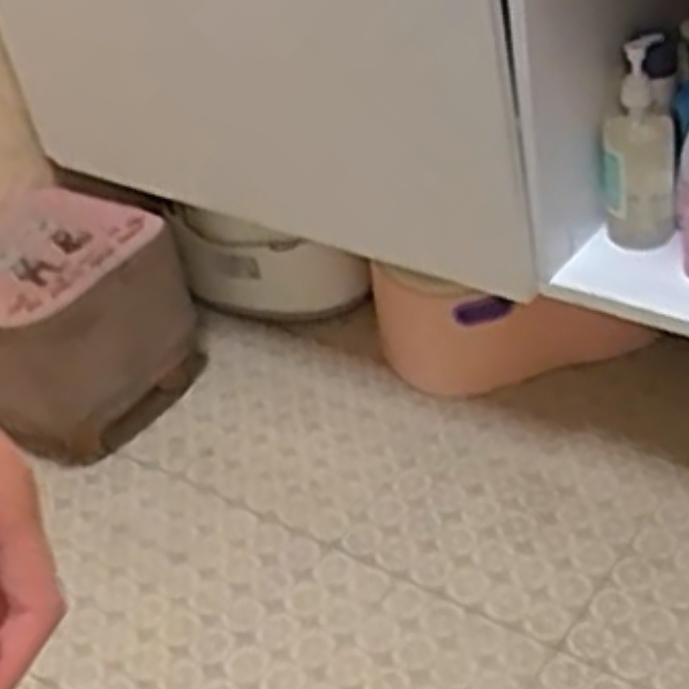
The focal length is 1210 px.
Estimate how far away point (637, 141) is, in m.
1.20
